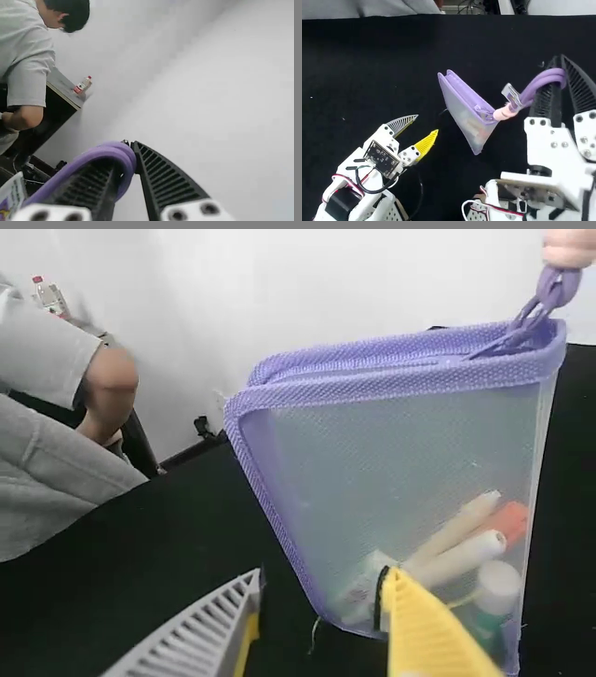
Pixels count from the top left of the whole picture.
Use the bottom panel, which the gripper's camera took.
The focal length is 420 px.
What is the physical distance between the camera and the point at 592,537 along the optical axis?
29.9cm
